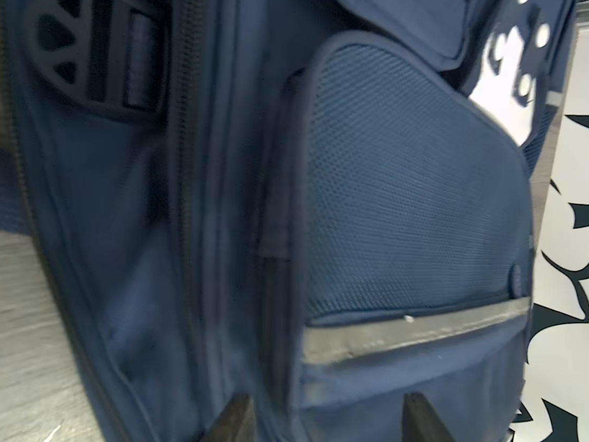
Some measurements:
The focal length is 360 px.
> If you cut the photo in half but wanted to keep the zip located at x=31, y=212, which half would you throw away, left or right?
Right.
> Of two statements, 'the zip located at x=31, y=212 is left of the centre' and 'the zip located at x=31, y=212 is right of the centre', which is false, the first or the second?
The second.
